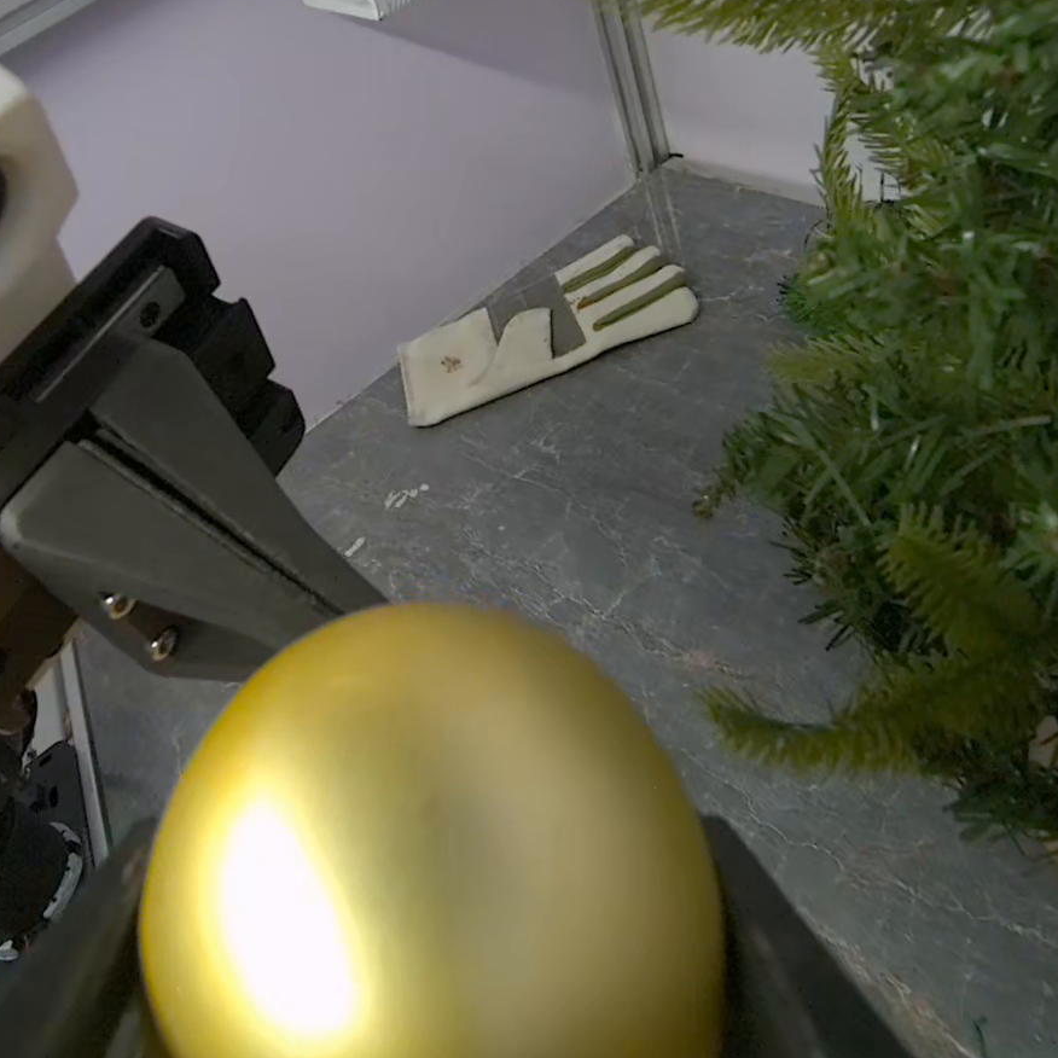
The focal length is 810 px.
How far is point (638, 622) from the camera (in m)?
0.480
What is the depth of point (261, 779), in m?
0.071
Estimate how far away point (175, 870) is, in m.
0.072
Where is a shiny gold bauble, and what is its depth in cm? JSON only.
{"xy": [430, 926], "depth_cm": 6.3}
